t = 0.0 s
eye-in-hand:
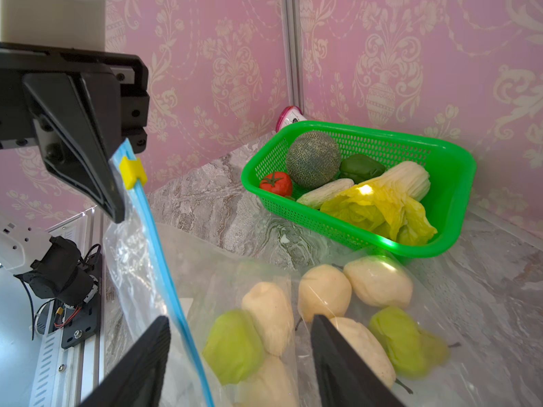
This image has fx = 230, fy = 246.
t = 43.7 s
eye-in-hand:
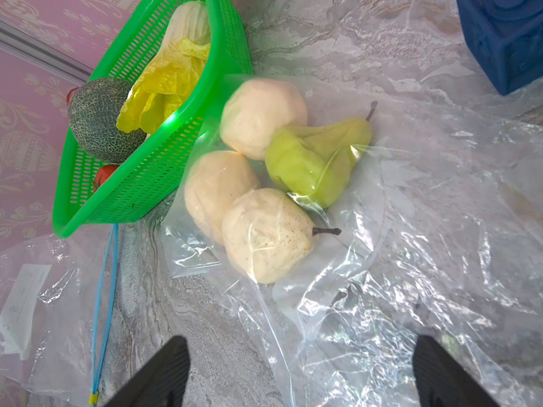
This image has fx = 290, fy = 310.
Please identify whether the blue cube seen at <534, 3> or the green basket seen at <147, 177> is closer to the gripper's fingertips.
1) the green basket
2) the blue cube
2
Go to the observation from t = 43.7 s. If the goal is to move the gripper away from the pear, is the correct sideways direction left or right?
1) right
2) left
1
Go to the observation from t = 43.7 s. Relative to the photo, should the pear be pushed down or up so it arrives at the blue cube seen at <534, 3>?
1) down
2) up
2
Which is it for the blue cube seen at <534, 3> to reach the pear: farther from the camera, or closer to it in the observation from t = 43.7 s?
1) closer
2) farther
2
